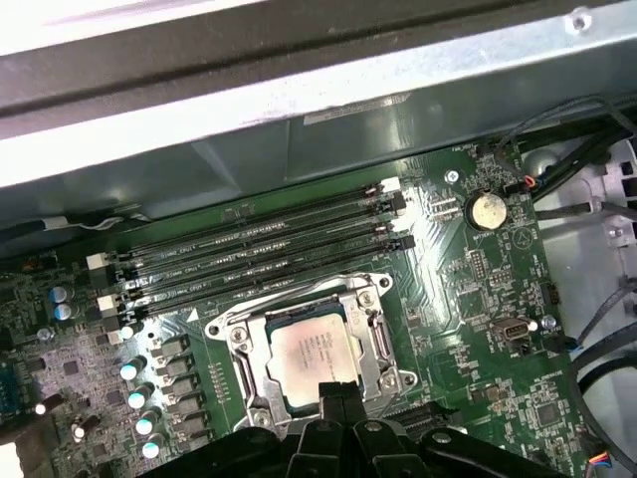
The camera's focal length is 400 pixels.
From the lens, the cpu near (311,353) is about 8.0in away.
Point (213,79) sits 2.4in from the camera.
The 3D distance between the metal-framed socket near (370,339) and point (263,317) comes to 2.3in.
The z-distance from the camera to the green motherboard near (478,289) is 8.7in.
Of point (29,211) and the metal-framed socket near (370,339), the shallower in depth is point (29,211).
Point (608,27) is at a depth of 2.7in.
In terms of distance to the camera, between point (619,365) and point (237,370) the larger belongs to point (619,365).
